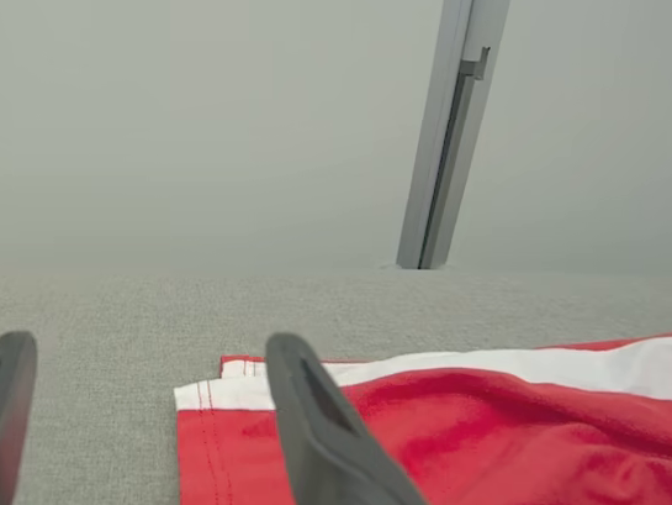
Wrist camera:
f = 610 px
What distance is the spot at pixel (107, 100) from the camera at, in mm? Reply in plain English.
From where the picture was taken, the spot at pixel (107, 100) is about 687 mm away.

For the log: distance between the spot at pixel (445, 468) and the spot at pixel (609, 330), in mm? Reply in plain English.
The spot at pixel (445, 468) and the spot at pixel (609, 330) are 220 mm apart.

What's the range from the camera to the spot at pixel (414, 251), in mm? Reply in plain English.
Along the camera's viewing axis, the spot at pixel (414, 251) is 843 mm out.

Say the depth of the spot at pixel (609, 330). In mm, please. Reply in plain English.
The image puts the spot at pixel (609, 330) at a depth of 432 mm.

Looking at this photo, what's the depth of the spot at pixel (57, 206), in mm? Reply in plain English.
The camera depth at the spot at pixel (57, 206) is 722 mm.

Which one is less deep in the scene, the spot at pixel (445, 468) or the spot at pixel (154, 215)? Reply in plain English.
Of the spot at pixel (445, 468) and the spot at pixel (154, 215), the camera is closer to the spot at pixel (445, 468).

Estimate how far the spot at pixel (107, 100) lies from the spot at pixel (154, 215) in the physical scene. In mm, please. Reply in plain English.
Between the spot at pixel (154, 215) and the spot at pixel (107, 100), the distance is 151 mm.

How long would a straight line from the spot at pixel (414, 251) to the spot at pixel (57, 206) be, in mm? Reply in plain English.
distance from the spot at pixel (414, 251) to the spot at pixel (57, 206) is roughly 465 mm

